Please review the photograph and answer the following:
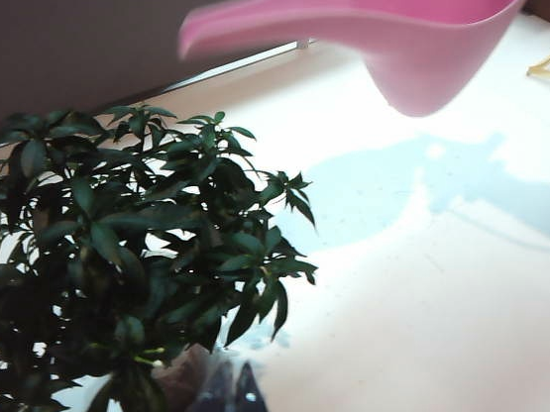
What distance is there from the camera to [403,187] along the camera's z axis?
0.637 meters

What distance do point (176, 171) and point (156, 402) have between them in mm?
122

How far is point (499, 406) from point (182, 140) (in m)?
0.399

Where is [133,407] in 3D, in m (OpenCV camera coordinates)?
(-0.057, 0.081, 0.185)

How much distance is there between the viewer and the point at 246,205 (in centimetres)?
26.5

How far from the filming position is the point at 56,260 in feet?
0.688

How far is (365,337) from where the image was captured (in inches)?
19.39

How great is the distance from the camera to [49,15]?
0.622 m

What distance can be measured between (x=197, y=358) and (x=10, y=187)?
26.7 cm

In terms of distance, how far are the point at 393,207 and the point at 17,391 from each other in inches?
19.18

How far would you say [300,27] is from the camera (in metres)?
0.255

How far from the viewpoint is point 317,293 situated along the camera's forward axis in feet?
1.742

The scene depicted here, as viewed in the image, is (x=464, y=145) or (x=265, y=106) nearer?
(x=464, y=145)

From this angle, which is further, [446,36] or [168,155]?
[446,36]

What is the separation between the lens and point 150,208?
22.4 cm

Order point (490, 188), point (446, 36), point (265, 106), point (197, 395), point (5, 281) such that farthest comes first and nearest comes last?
point (265, 106)
point (490, 188)
point (197, 395)
point (446, 36)
point (5, 281)

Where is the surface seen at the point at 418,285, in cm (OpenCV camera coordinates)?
(17.0, 9.4, 53.2)

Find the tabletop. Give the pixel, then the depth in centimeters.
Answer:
(429, 307), 51.3 centimeters
